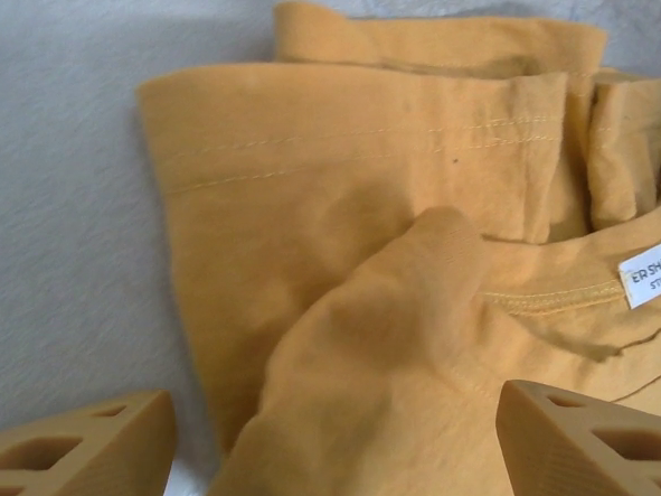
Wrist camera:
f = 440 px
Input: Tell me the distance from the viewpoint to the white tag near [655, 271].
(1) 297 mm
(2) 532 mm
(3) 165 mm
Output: 3
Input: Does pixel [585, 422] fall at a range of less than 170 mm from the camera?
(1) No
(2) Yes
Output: 2
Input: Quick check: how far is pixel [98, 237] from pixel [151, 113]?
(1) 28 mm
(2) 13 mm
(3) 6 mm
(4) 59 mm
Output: 1
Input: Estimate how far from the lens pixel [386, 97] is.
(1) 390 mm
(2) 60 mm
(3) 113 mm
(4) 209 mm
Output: 3
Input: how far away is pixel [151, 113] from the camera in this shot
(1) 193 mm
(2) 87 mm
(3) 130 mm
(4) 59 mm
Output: 2
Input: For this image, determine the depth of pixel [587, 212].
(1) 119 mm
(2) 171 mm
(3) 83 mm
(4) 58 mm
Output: 2
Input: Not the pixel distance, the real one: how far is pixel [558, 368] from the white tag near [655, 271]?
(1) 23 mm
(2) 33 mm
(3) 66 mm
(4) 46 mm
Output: 3
